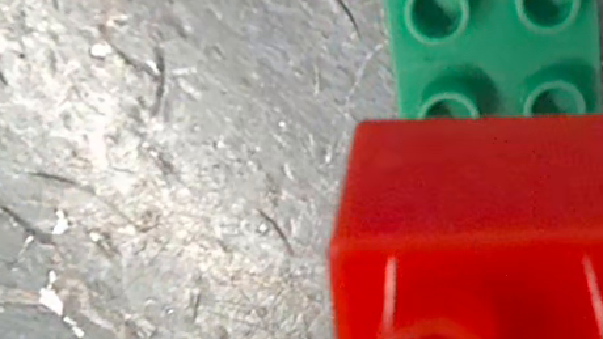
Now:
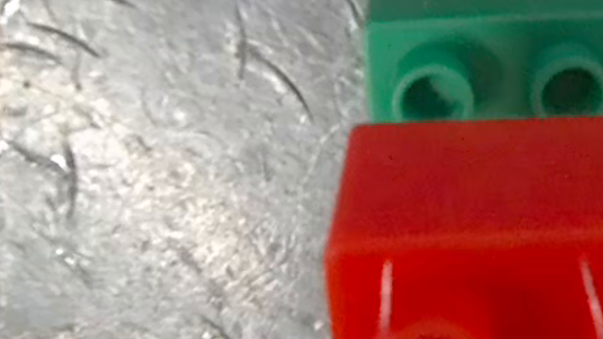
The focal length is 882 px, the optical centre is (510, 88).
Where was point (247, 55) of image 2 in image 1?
out of view
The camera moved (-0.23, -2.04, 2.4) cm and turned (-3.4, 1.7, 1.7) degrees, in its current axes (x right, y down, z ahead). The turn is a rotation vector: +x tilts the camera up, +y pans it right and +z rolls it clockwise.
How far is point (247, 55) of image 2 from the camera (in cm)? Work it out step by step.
Match in image 1: out of view, so can't triangulate
Depth by eye: about 12.2 cm
